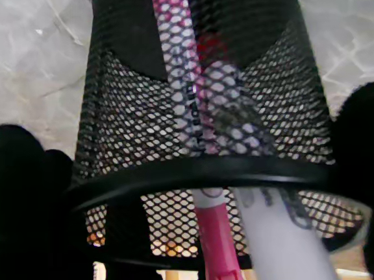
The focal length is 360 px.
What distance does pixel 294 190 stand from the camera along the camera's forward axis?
0.073 m

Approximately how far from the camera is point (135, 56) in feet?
0.320

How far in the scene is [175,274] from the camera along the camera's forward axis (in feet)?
1.389

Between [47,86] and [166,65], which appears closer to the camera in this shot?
[166,65]

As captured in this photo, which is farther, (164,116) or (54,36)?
(54,36)

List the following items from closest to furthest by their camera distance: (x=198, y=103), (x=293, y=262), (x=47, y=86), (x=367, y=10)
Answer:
(x=293, y=262), (x=198, y=103), (x=367, y=10), (x=47, y=86)

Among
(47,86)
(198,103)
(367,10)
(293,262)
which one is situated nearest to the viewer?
(293,262)

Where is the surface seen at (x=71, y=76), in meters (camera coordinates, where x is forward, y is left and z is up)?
(0.181, 0.060, 0.033)

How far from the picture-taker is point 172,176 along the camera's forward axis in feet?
0.236

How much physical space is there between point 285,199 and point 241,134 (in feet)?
0.057

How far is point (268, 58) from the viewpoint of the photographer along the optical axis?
0.096 metres

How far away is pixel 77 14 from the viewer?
5.91 inches

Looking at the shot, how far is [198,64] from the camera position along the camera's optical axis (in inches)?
3.52

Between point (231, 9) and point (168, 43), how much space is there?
0.068 feet

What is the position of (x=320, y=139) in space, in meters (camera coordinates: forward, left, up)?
(0.086, -0.031, 0.000)

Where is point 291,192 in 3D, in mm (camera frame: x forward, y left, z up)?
(73, -21, -11)

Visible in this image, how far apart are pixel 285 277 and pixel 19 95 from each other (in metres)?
0.177

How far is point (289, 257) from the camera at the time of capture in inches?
2.57

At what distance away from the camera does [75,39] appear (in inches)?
6.36

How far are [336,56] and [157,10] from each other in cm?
11.3

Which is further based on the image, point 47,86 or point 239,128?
point 47,86

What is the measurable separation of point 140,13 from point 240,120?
46mm
